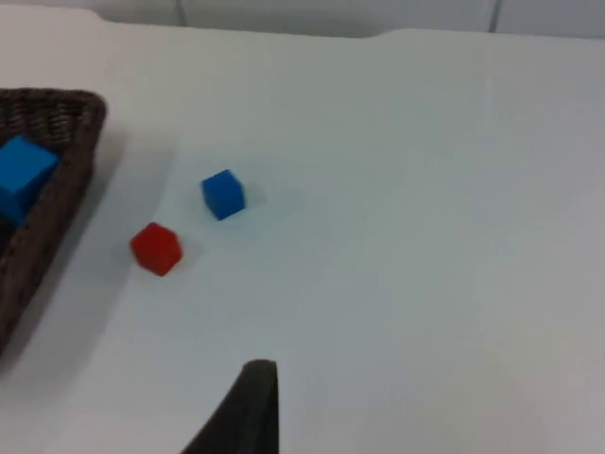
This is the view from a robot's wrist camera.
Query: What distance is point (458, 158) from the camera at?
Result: About 57.0 centimetres.
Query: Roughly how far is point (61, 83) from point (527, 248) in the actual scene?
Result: 54.4 centimetres or so.
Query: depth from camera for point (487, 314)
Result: Depth: 45.1 centimetres.
